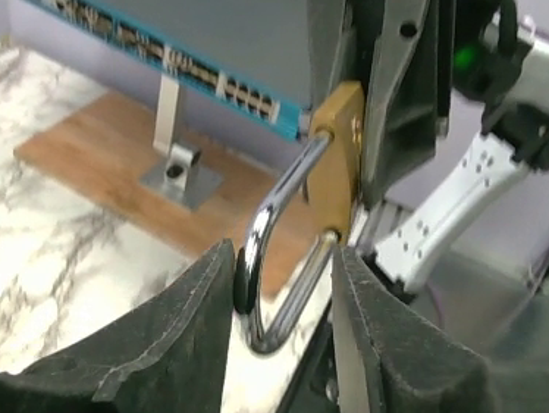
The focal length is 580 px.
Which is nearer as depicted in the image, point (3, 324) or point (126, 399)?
point (126, 399)

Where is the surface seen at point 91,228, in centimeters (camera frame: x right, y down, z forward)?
(-24.9, 3.0, 80.3)

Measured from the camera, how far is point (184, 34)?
0.609m

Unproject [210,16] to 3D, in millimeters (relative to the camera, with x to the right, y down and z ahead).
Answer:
(-73, -217, 656)

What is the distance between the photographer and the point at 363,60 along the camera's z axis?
276mm

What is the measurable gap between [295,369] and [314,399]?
0.043 metres

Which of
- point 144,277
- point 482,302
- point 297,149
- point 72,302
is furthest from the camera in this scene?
point 297,149

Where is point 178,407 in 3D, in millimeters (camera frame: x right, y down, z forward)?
(-13, 28, 81)

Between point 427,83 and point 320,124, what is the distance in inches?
3.29

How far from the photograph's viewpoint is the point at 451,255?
0.945 m

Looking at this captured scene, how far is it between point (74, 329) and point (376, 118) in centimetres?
56.1

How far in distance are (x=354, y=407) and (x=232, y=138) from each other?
93.8 centimetres

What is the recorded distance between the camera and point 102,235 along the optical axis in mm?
799

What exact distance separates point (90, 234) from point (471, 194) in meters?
0.499

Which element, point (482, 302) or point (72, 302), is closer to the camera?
point (72, 302)

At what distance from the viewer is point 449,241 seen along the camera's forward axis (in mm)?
652

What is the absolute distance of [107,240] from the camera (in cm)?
79.4

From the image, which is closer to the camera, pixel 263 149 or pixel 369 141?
pixel 369 141

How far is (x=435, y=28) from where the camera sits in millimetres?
256

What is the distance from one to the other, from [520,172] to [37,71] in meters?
0.826

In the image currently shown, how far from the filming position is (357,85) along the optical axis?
236mm

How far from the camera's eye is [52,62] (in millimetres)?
1052

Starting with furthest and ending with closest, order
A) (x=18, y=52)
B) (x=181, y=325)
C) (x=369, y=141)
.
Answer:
(x=18, y=52), (x=369, y=141), (x=181, y=325)
